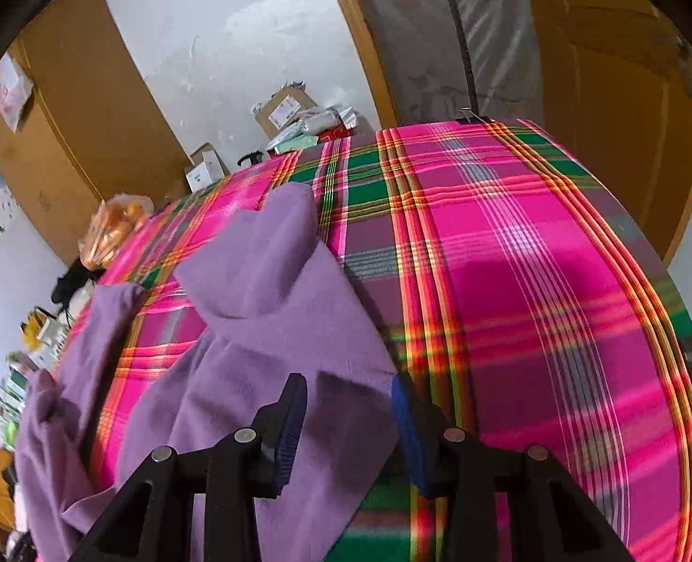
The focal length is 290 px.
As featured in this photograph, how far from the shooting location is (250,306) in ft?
0.592

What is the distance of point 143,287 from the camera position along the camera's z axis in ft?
0.970

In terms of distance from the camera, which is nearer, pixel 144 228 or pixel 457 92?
pixel 144 228

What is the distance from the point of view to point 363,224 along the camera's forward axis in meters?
0.226

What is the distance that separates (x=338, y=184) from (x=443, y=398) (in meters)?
0.237

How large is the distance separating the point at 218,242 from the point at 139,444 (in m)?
0.201

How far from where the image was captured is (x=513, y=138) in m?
0.269

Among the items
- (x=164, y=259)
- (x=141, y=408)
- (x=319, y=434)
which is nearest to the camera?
(x=319, y=434)

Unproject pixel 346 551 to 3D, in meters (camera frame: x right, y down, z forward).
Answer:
(0.000, 0.113, 0.080)

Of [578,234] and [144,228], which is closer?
[578,234]

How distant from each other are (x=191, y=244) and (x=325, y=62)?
0.979 meters

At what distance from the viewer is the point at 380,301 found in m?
0.169

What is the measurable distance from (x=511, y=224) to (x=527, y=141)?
17.5 centimetres

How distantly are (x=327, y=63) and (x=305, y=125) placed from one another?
1.043ft

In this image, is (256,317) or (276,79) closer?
(256,317)

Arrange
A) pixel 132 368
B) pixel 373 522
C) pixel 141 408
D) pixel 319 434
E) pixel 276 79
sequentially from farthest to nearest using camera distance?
pixel 276 79, pixel 132 368, pixel 141 408, pixel 319 434, pixel 373 522

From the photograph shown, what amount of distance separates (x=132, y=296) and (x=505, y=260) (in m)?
0.358

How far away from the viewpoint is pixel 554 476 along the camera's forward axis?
0.149ft

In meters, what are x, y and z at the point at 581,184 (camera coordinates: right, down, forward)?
(0.213, -0.094, 0.185)

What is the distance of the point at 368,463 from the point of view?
0.105 m

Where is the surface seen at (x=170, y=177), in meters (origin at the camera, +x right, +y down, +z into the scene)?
(-0.827, -0.508, 1.108)

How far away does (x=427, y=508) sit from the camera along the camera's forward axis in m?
0.086

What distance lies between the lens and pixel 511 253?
0.530ft
